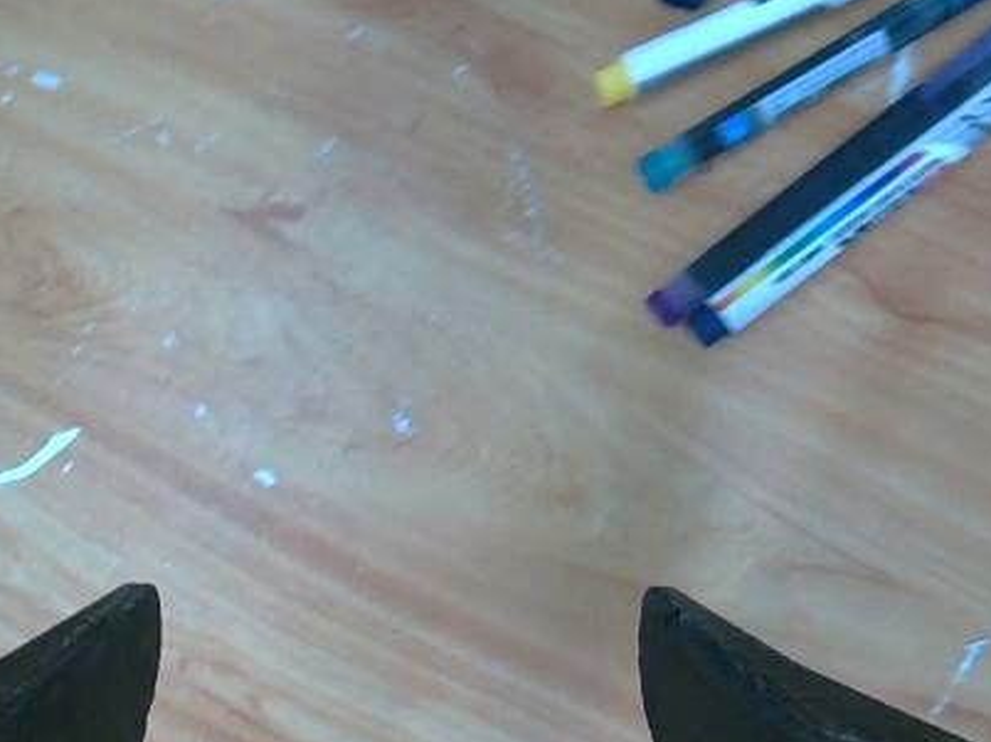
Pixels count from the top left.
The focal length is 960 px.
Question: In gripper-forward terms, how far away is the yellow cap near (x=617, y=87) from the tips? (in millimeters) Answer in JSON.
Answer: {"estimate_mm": 138}

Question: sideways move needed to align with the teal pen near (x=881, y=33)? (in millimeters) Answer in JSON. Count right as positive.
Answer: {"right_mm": 115}

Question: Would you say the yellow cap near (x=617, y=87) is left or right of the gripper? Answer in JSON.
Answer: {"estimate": "right"}

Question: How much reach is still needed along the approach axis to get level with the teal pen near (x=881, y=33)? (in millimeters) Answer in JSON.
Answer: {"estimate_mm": 136}

